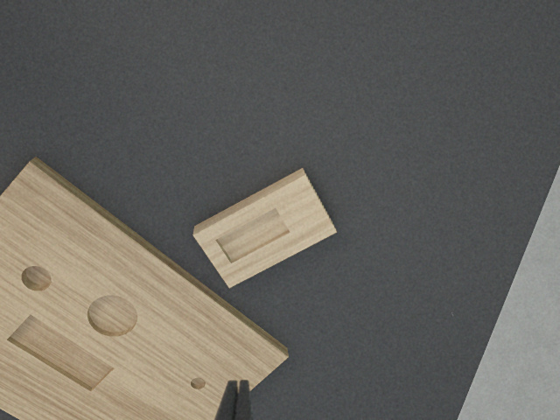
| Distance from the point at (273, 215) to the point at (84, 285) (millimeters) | 126 mm |
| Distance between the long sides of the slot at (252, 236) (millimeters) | 19 mm |
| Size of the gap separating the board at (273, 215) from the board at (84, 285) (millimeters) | 15 mm |
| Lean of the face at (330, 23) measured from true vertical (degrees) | 90 degrees |
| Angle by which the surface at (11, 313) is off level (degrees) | 0 degrees |
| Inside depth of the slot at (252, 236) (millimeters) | 5 mm |
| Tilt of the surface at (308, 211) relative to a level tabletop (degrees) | 0 degrees |
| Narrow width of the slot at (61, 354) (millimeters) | 26 mm |
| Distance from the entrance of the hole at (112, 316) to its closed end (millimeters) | 5 mm |
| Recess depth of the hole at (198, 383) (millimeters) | 5 mm |
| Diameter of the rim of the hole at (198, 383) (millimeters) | 10 mm |
